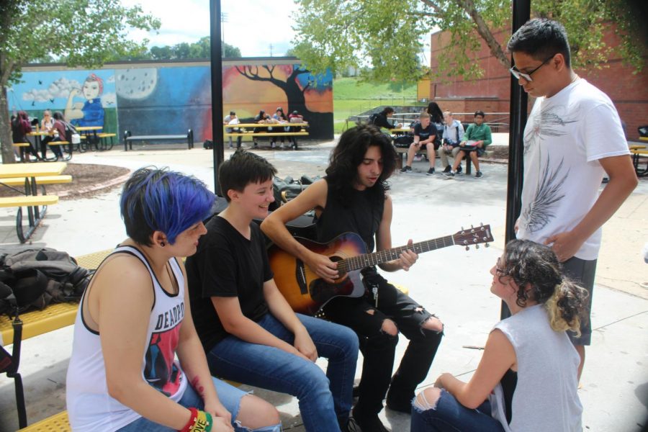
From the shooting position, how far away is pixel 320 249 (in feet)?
9.61

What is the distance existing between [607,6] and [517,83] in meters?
9.23

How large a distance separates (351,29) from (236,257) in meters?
12.8

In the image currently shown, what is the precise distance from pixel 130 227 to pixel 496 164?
13141mm

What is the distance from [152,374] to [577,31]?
39.9 feet

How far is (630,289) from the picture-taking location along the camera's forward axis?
4695 mm

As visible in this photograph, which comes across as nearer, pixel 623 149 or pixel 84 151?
pixel 623 149

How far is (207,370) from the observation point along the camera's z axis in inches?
80.1

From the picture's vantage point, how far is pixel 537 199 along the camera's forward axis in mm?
2482

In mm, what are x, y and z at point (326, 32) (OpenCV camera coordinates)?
(67, -4908, 14359)

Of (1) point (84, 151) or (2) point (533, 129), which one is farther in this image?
(1) point (84, 151)

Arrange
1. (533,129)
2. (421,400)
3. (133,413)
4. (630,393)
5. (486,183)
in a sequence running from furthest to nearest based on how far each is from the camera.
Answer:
(486,183) > (630,393) > (533,129) > (421,400) > (133,413)

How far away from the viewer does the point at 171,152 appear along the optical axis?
758 inches

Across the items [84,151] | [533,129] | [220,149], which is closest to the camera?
[533,129]

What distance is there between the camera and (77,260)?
3.56 meters

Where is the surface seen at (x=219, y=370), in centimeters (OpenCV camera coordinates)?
(-46, 67, 234)

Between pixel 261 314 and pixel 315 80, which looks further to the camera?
pixel 315 80

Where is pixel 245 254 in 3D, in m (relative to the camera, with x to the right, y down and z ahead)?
(-0.35, 0.18, 2.45)

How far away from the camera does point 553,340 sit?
1.88m

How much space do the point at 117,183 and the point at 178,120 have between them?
1290 cm

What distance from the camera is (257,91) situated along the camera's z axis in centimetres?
2261

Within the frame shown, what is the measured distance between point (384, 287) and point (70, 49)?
34.1 feet

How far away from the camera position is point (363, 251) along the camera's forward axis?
2906mm
